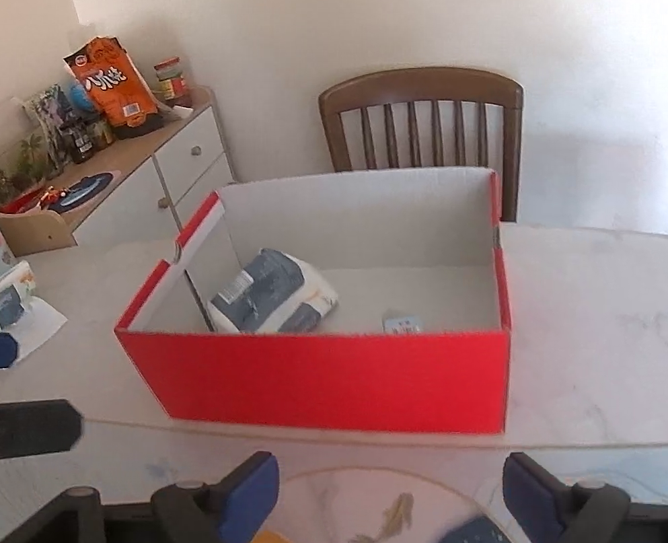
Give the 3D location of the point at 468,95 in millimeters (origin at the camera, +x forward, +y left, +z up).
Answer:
(1024, -281, 393)

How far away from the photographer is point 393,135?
3.776ft

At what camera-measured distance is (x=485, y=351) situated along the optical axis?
0.919 feet

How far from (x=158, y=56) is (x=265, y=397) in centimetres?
111.4

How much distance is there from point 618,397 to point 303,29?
102.2cm

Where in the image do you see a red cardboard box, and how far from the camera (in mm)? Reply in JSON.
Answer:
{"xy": [336, 375], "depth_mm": 320}

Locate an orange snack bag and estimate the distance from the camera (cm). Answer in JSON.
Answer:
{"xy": [111, 81], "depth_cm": 98.7}

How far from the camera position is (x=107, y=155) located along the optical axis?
102.3cm

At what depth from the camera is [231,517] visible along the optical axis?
0.096m

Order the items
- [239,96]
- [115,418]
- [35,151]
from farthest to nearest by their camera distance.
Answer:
[239,96] → [35,151] → [115,418]

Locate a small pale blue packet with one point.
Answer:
[402,323]

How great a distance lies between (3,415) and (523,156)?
1184mm

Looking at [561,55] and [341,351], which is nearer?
[341,351]

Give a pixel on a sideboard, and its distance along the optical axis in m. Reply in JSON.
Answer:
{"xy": [135, 174], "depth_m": 0.918}

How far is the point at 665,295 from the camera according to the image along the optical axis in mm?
410

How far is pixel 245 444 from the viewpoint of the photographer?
0.375 meters

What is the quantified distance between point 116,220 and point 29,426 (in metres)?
0.791

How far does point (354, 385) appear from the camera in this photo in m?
0.322

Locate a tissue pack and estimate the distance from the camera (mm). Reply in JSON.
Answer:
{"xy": [3, 298], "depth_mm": 557}

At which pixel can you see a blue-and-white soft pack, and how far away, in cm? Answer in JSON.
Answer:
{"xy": [269, 292], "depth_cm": 44.4}

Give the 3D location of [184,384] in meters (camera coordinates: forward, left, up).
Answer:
(0.366, 0.116, -0.083)

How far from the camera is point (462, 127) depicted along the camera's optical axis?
1.092 meters

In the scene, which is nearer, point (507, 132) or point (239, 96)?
point (507, 132)
